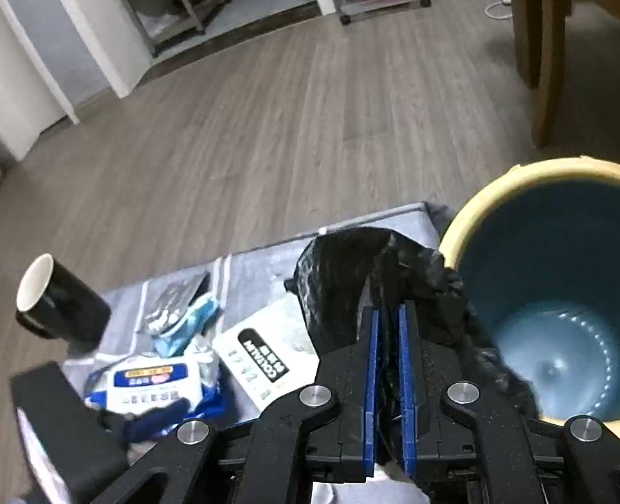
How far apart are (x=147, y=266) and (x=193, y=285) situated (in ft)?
1.73

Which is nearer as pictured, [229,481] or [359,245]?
[229,481]

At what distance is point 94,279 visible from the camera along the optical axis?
0.96 metres

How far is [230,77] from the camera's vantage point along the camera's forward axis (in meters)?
1.35

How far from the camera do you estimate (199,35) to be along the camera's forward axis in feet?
6.26

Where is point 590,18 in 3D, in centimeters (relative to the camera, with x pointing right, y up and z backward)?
(83.8, 72.7, -83.7)

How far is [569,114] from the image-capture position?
26.21 inches

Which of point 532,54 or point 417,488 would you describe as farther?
point 532,54

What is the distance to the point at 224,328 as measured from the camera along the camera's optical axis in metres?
0.40

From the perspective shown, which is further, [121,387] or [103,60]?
[103,60]

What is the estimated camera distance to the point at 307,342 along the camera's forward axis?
1.106ft

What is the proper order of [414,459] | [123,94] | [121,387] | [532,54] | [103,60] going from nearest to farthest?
[414,459] → [121,387] → [532,54] → [103,60] → [123,94]

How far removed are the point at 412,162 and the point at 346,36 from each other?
729 mm

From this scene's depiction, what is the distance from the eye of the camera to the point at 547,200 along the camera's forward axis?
0.33 metres

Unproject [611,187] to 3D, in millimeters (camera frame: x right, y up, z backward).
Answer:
(279, 57, -287)

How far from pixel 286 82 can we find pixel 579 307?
3.399 feet

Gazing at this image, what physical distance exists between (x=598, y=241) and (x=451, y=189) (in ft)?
1.16

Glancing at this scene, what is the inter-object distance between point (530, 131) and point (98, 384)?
831 mm

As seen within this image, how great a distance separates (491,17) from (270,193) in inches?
35.25

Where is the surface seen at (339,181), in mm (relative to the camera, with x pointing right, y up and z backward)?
(60, 143, -799)

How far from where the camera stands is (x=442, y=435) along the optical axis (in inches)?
2.79

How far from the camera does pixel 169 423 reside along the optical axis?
0.836 feet

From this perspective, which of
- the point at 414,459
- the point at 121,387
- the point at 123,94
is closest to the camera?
the point at 414,459
